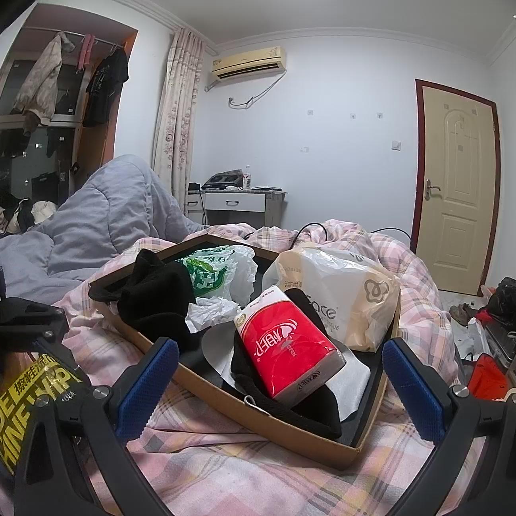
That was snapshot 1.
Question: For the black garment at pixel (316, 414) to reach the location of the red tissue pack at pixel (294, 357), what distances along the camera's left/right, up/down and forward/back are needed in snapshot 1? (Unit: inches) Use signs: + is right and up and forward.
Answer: -0.6, +1.6, +0.2

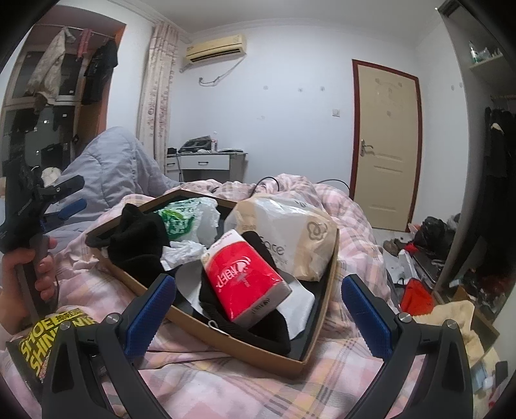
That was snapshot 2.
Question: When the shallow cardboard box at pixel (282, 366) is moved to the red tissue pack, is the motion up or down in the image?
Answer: up

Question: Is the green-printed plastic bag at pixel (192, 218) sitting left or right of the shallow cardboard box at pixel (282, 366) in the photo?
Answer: left

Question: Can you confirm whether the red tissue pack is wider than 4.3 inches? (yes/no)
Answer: No

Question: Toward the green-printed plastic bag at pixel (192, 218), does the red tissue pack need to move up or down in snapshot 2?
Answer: up

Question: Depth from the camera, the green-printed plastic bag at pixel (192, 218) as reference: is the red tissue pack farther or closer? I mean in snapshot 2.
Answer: closer

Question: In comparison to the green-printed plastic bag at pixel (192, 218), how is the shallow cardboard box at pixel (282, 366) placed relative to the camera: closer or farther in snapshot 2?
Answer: closer

